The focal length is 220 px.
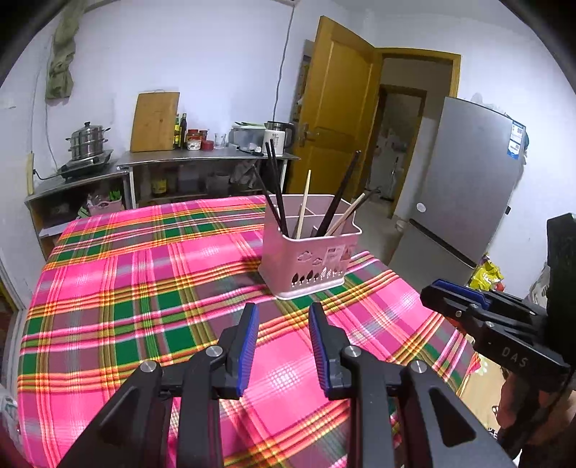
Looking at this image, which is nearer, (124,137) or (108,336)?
(108,336)

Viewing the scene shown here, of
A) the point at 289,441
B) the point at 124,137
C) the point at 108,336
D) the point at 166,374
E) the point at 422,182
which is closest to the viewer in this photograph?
the point at 166,374

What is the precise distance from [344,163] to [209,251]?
1.804 m

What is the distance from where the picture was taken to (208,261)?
39.8cm

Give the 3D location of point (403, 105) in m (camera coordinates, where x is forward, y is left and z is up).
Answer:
(2.580, -1.881, 2.330)

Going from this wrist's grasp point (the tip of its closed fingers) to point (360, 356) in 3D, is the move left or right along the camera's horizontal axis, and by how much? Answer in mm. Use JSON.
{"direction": "right", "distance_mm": 29}

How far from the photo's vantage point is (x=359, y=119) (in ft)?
5.473

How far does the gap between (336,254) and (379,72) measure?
7.201ft

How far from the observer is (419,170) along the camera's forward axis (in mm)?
2442

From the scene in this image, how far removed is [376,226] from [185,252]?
261.2 centimetres

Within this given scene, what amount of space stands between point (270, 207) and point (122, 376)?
31.1 centimetres

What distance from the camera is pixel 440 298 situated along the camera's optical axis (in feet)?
0.470

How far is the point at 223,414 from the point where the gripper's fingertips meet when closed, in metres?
0.167

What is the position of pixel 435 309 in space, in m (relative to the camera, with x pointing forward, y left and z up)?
(0.145, -0.121, -0.047)

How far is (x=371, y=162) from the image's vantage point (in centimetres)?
330.4

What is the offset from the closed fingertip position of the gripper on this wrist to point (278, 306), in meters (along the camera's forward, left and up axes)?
(0.208, 0.010, -0.050)

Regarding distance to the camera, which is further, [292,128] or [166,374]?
[292,128]

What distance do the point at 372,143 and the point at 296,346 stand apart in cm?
360.0

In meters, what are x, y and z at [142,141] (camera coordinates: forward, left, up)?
(1.162, 0.999, 0.771)

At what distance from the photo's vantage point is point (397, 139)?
128.73 inches

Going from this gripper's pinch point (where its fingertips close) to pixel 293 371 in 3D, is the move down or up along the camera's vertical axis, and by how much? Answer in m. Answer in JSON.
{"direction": "down", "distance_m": 0.114}

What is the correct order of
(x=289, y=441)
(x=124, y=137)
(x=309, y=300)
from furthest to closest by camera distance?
(x=124, y=137) → (x=309, y=300) → (x=289, y=441)

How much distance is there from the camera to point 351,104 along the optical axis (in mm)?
1537

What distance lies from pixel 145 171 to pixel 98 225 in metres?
1.013

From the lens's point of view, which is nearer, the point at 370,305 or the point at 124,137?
the point at 370,305

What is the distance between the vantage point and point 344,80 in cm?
135.3

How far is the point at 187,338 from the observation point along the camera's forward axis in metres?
0.258
